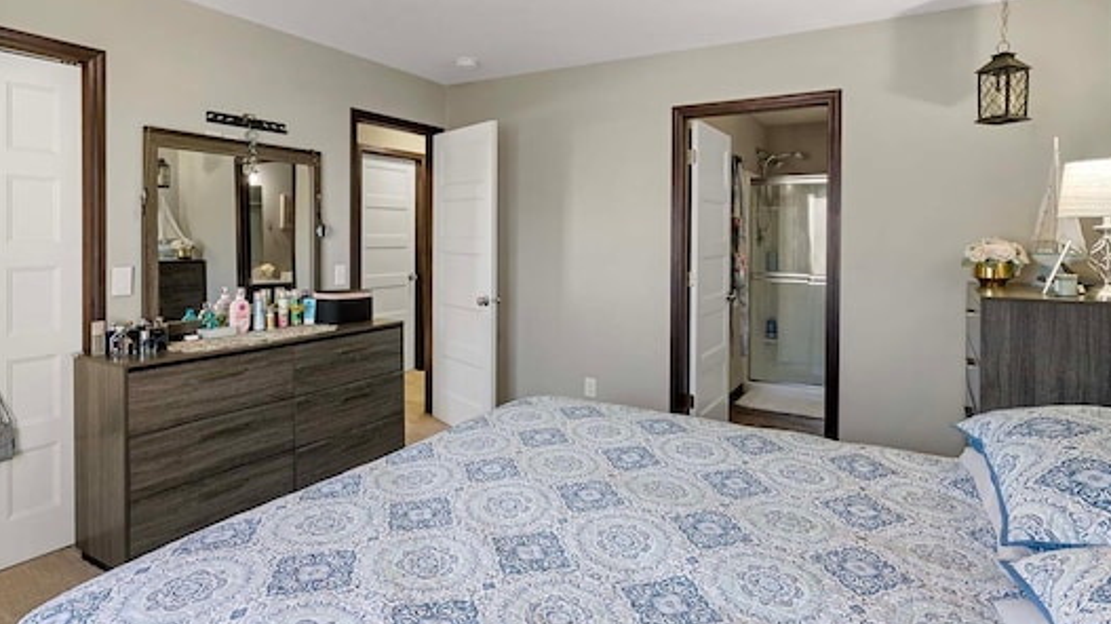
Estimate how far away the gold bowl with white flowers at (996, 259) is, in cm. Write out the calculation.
Edge pixels: (965, 262), (1029, 262)
True size ≈ 26.3 cm
Apparent size = 1029 − 965 = 64 px
Focal length ≈ 650 px
Depth = focal length × true size ÷ apparent size = 650 × 26.3 ÷ 64 = 267.1 cm
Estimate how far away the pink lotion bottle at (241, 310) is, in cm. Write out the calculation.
Edge pixels: (239, 287), (239, 334)
True size ≈ 23.3 cm
Apparent size = 334 − 287 = 47 px
Depth = focal length × true size ÷ apparent size = 650 × 23.3 ÷ 47 = 322.2 cm
